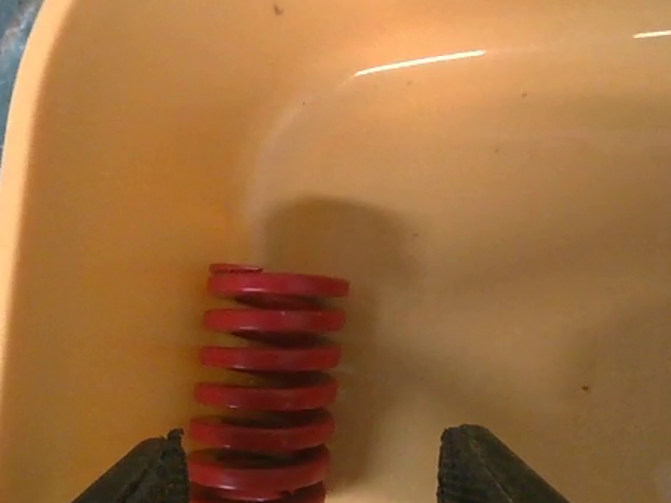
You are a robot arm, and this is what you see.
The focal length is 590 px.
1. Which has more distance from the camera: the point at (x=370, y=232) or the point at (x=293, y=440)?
the point at (x=370, y=232)
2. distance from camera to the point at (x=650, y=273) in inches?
approximately 4.6in
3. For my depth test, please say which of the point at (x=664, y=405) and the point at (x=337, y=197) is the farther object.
the point at (x=337, y=197)
